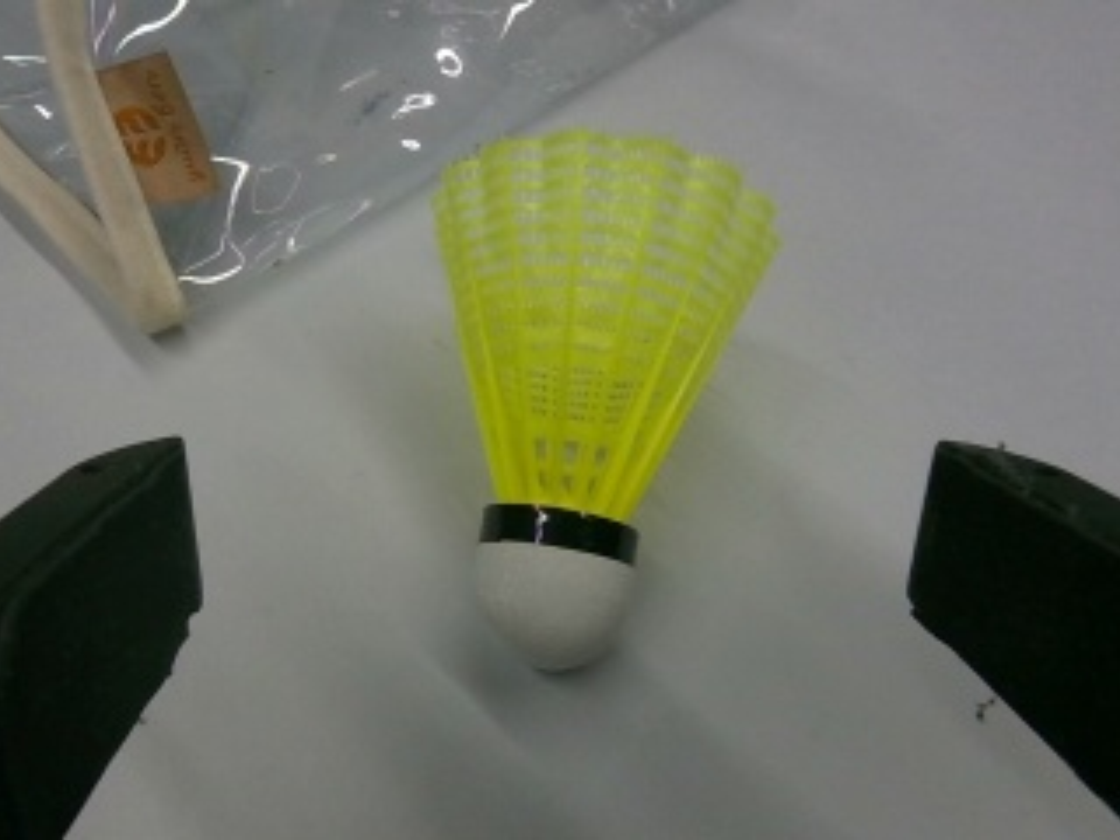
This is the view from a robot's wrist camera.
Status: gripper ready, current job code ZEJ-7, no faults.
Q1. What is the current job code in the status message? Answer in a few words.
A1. ZEJ-7

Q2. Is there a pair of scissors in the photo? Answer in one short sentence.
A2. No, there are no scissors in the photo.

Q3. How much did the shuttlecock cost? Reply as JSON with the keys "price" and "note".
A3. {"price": null, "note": "The photo can't show what the shuttlecock cost."}

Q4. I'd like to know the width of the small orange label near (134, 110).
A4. 0.017 metres

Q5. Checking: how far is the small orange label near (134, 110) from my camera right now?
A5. I'd say 0.165 metres.

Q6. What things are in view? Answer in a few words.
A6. Shuttlecock, clear plastic bag with a tag, gripper jaws

